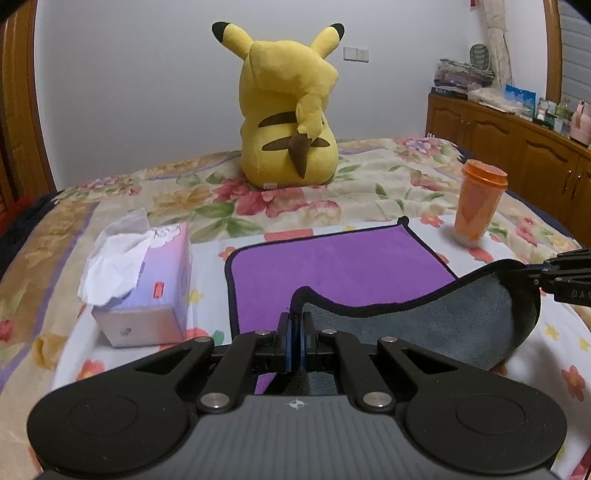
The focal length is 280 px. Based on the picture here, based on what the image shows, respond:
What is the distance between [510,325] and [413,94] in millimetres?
1862

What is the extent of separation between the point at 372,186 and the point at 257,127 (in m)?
0.299

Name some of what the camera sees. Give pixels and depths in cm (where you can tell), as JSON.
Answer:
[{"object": "yellow plush toy", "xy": [288, 107], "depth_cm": 53.0}, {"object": "tissue box", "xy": [148, 288], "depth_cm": 23.1}, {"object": "wooden cabinet", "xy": [517, 144], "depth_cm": 98.8}, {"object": "purple towel", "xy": [332, 262], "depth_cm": 35.9}, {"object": "grey underside", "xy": [436, 321]}]

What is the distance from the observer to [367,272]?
1.122 ft

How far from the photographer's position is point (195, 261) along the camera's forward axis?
0.367m

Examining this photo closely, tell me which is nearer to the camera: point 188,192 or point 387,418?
point 387,418

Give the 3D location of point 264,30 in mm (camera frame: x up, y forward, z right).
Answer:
(1227, 1115, -182)

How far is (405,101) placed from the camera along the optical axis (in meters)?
1.551

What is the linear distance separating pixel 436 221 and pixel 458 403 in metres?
0.481

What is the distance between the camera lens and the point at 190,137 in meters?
1.359

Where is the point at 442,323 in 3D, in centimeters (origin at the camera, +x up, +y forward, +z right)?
(-6.1, 21.8, 13.0)

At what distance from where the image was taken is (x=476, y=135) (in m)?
1.263

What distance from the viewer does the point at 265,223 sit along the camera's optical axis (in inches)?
19.25

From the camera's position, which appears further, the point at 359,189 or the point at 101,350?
the point at 359,189

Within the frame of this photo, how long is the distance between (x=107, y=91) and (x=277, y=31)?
1000 millimetres

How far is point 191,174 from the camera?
708 mm

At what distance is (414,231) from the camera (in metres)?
0.435
